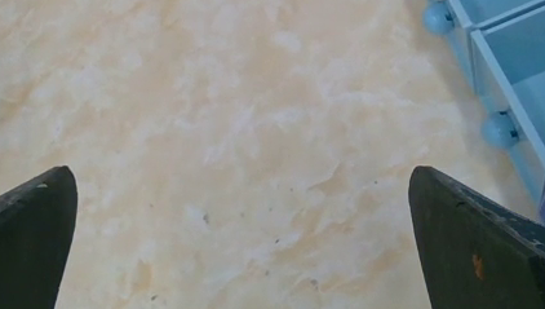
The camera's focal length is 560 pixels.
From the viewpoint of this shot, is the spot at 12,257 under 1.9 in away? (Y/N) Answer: N
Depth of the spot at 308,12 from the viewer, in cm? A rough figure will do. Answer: 39 cm
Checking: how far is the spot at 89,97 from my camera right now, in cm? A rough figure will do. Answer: 44 cm
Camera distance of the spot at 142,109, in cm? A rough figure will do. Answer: 42 cm
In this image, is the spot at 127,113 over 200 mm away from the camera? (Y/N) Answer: Y
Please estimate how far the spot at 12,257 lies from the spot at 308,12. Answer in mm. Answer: 318 mm
